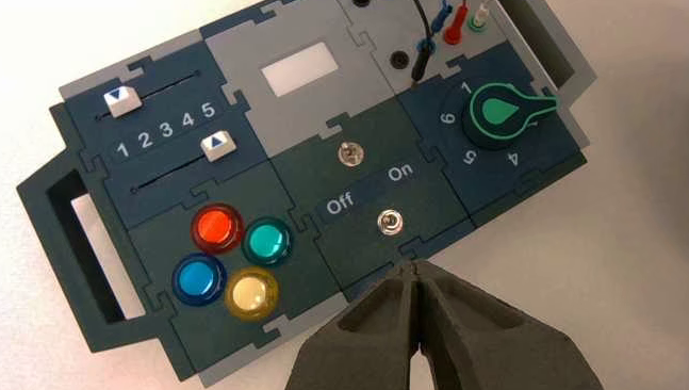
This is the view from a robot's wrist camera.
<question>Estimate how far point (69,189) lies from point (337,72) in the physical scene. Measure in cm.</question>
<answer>19.8 centimetres</answer>
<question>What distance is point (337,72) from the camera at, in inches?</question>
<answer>13.1 inches</answer>
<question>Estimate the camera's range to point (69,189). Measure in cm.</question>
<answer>32.6 centimetres</answer>
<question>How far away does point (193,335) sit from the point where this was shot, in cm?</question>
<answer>29.1 centimetres</answer>
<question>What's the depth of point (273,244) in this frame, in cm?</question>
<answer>29.5 centimetres</answer>
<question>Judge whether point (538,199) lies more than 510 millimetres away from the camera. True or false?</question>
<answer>false</answer>
